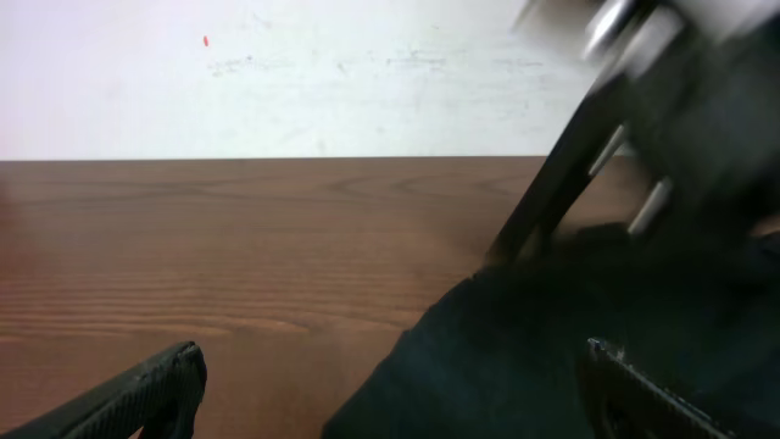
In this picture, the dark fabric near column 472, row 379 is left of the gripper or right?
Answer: Right, as far as I can tell.
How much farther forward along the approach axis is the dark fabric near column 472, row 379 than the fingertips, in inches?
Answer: Estimated 5.1 inches.
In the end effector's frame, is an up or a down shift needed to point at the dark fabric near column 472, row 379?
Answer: Shift down.
